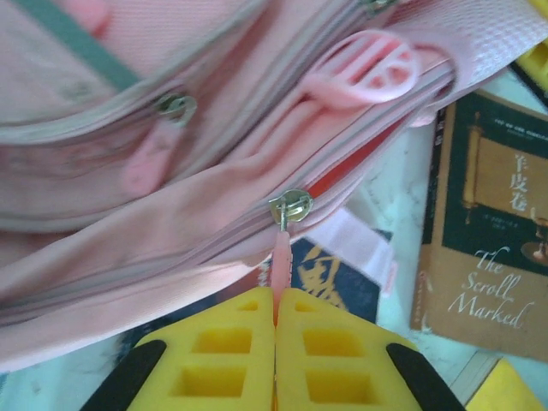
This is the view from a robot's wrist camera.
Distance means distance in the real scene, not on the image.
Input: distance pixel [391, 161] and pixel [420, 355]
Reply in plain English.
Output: As the crow flies, pixel [391, 161] to pixel [420, 355] is 22.3 centimetres.
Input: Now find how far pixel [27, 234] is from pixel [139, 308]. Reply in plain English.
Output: Pixel [139, 308] and pixel [27, 234] sit about 8.1 centimetres from each other.
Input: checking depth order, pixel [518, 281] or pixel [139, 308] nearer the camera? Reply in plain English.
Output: Of pixel [139, 308] and pixel [518, 281], the one nearer the lens is pixel [139, 308].
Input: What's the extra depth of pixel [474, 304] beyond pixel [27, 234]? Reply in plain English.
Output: From the viewpoint, pixel [474, 304] is farther than pixel [27, 234] by approximately 6.9 centimetres.
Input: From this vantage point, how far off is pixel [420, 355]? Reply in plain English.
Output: The camera is separated from pixel [420, 355] by 6.1 centimetres.
